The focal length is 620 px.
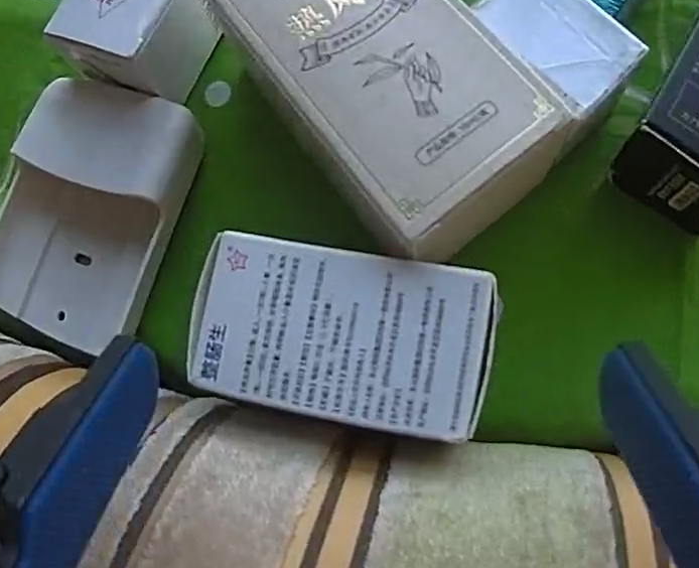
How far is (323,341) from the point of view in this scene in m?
0.141

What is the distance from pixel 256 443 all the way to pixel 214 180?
9.0 centimetres

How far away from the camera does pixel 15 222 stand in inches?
7.42

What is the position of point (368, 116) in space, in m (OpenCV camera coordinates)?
(0.004, -0.038, 0.138)

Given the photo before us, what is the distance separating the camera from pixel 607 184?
179 mm

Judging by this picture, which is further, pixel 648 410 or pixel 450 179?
pixel 450 179

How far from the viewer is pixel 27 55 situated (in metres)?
0.213

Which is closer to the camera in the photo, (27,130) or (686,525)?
(686,525)

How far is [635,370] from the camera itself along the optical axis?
0.098m

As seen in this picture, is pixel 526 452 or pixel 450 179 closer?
pixel 450 179

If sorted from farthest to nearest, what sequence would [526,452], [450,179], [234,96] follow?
[234,96], [526,452], [450,179]

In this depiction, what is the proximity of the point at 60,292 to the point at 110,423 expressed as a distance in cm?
11.3

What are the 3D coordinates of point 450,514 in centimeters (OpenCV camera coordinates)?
(2.1, 5.2, 13.0)

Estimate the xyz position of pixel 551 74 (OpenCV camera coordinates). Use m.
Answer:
(0.052, -0.053, 0.147)

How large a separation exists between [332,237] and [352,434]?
0.206 ft

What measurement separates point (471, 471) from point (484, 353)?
0.030 metres

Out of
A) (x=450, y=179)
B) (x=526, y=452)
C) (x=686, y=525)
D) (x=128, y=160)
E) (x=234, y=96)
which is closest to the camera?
(x=686, y=525)

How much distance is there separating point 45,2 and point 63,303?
0.128 m

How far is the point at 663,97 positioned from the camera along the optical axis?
0.466ft

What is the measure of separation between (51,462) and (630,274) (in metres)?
0.160

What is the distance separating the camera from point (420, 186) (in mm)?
135

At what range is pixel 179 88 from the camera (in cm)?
19.2

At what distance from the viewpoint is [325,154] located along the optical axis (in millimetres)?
146
